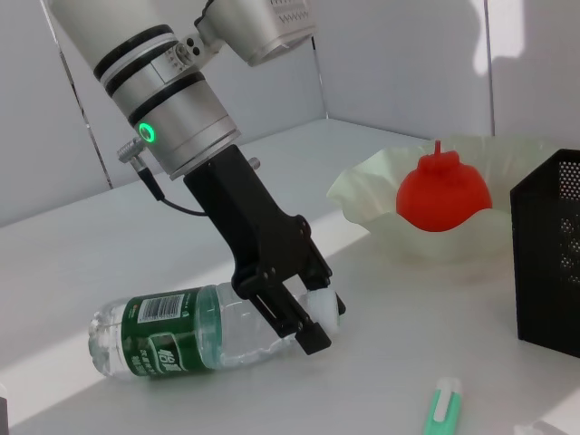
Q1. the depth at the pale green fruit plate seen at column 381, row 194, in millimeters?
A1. Approximately 575 mm.

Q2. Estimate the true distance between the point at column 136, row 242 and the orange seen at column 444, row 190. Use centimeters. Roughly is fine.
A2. Looks like 37 cm.

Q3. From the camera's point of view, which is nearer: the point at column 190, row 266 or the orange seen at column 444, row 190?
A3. The orange seen at column 444, row 190 is closer.

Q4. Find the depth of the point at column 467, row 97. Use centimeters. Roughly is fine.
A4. I'd say 69 cm.

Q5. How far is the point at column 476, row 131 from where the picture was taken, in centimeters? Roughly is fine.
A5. 70 cm, roughly.

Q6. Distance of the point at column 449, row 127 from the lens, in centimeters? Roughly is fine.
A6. I'd say 74 cm.

